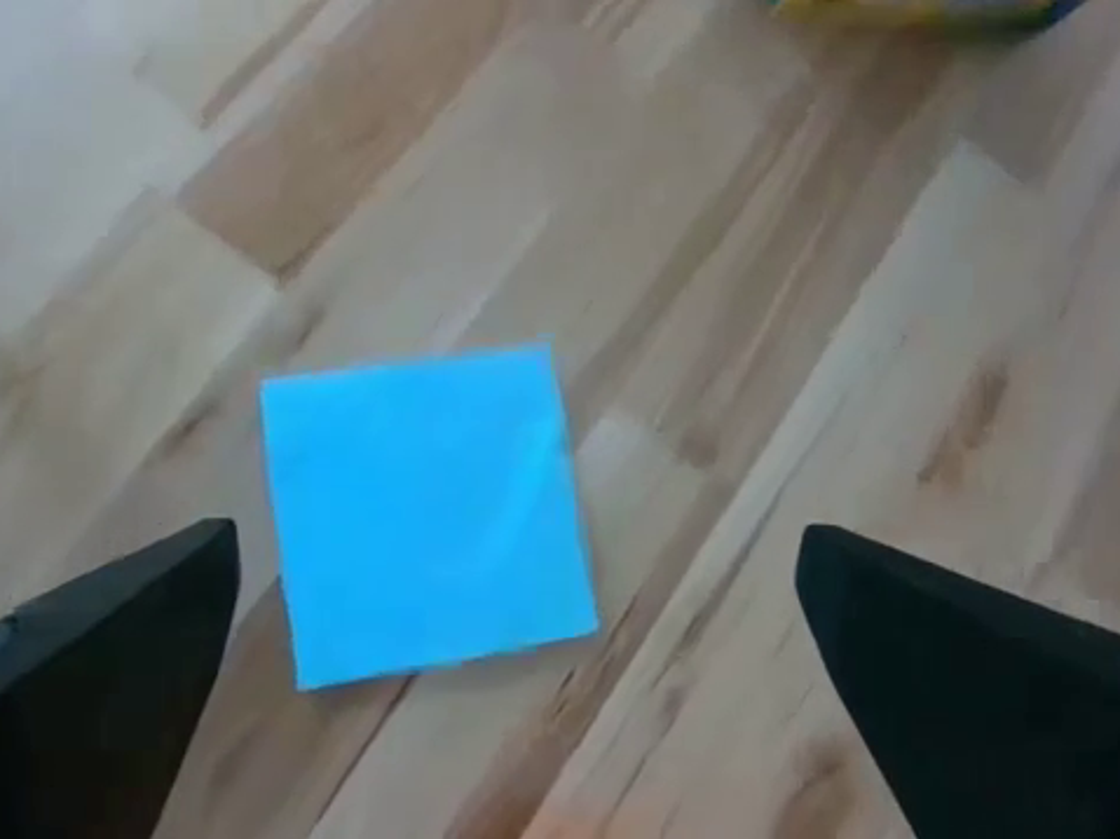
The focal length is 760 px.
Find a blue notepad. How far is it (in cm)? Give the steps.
Location: (425, 512)
Opposite edges: (406, 363), (449, 667)
Apparent size = sqrt((449 - 406)^2 + (667 - 363)^2) = 307 px
Physical size ≈ 7.7 cm
Distance from the camera = focal length * physical size / apparent size = 760 * 7.7 / 307 = 19.1 cm
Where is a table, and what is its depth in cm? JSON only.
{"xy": [837, 305], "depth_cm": 22.4}
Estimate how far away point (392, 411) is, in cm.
19.3
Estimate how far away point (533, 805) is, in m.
0.188
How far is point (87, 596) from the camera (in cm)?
7.8
